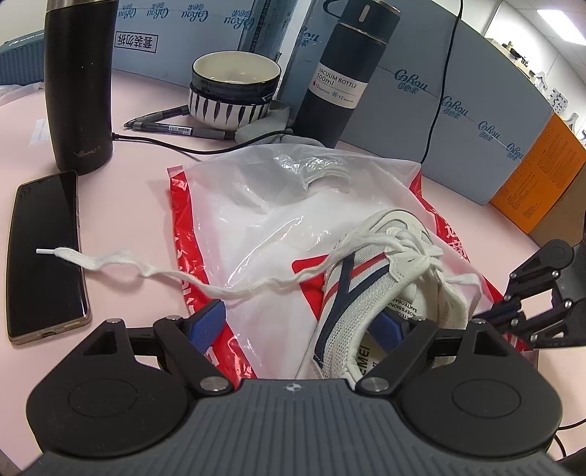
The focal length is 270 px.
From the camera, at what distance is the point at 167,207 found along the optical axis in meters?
0.223

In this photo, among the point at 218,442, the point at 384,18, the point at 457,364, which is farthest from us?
the point at 384,18

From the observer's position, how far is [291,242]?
0.239 m

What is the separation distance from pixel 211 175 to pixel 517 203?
2.221 ft

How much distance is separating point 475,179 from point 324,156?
1.230 feet

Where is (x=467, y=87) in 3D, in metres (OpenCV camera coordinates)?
(0.278, -0.242, 0.322)

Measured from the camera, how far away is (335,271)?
19.8cm

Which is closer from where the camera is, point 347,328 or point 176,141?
point 347,328

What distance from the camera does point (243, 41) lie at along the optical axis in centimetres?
33.1

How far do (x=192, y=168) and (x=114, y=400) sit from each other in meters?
0.213

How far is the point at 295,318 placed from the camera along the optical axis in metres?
0.195

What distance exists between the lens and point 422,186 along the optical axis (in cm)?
43.0

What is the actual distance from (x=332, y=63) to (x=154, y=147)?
8.95 inches

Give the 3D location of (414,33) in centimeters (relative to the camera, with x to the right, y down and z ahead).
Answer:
(17.1, -29.3, 28.0)

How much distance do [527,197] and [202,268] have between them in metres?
0.709

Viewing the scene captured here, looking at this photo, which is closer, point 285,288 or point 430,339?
point 430,339

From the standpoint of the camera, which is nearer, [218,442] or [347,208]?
[218,442]

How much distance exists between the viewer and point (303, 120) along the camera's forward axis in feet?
1.096

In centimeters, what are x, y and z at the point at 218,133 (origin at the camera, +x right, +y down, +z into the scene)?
(-9.3, -12.9, 31.0)

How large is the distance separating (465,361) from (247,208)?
21.7cm

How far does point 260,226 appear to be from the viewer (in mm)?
240

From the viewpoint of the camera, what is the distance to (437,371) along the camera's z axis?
0.061 m

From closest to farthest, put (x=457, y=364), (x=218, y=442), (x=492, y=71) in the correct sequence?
(x=218, y=442), (x=457, y=364), (x=492, y=71)
